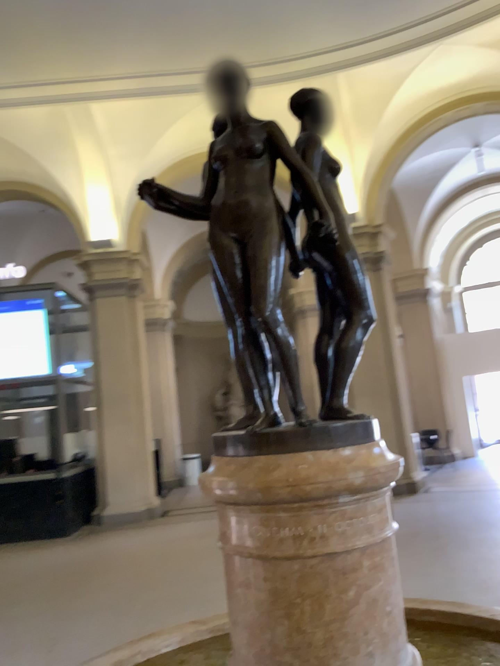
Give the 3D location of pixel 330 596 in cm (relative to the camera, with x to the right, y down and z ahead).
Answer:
(18, 59, 125)

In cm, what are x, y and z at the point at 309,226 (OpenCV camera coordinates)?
(16, -29, 153)

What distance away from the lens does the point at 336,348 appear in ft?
4.99

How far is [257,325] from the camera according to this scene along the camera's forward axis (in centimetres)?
138

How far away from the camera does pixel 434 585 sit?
236 cm

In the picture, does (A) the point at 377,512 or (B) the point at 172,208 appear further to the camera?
(B) the point at 172,208

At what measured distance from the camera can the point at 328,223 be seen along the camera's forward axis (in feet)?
4.97

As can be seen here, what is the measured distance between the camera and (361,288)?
1523 millimetres

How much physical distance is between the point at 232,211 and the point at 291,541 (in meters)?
0.81

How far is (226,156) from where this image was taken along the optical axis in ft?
4.80

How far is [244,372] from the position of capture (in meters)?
1.53

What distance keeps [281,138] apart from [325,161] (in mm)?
154

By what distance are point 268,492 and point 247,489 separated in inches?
2.1

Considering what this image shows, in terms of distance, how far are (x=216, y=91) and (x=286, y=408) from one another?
0.85 metres

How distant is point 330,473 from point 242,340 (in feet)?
1.43

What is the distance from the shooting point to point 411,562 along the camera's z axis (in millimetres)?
2779

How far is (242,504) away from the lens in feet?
4.37

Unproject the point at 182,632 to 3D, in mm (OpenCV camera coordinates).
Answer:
(-274, 1200, 2230)

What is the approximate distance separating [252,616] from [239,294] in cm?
77
